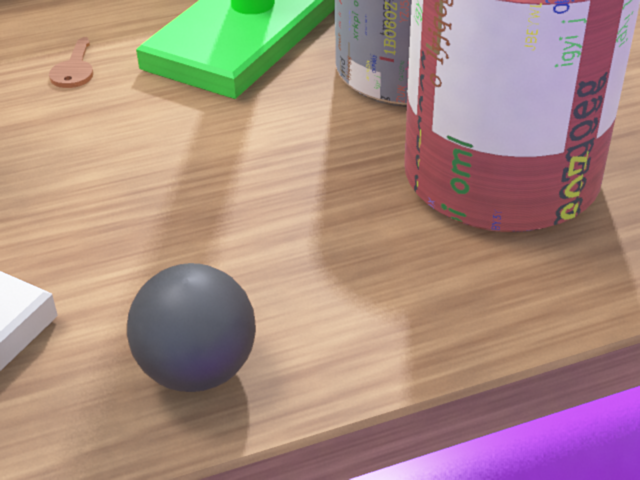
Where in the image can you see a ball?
[191, 327]

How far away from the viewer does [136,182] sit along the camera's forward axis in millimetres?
434

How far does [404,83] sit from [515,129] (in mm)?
104

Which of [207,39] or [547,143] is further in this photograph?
[207,39]

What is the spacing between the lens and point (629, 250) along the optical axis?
396 mm

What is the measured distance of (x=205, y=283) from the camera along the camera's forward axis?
32.6 cm

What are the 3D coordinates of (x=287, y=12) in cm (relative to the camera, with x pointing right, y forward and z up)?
(-1.6, 51.1, 11.4)

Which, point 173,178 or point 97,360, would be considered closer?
point 97,360

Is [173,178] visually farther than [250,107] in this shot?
No

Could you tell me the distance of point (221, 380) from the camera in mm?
331

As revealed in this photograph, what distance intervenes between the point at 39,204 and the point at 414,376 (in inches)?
7.00

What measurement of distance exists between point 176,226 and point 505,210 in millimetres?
131

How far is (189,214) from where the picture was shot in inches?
16.43

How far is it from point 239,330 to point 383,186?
0.13 meters

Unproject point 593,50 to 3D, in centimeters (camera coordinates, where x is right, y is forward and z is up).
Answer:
(9.4, 34.9, 6.5)

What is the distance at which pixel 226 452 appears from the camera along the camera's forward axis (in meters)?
0.33

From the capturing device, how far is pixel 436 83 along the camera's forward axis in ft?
1.22

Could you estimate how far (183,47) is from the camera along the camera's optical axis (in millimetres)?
488
